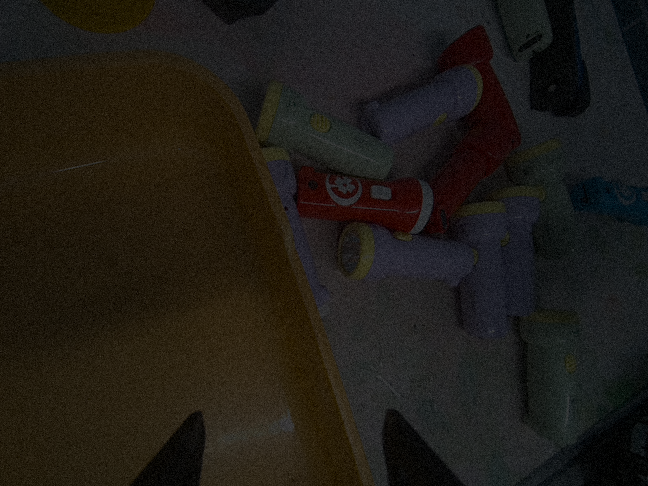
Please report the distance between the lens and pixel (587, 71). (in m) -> roughly 0.392 m
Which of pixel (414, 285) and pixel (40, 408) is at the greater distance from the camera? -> pixel (414, 285)
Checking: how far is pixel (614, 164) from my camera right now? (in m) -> roughly 0.436 m
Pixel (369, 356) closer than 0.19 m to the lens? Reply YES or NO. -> NO
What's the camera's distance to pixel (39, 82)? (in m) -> roughly 0.141 m
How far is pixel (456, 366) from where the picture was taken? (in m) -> roughly 0.289 m
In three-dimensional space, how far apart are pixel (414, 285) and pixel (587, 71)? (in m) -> roughly 0.351 m
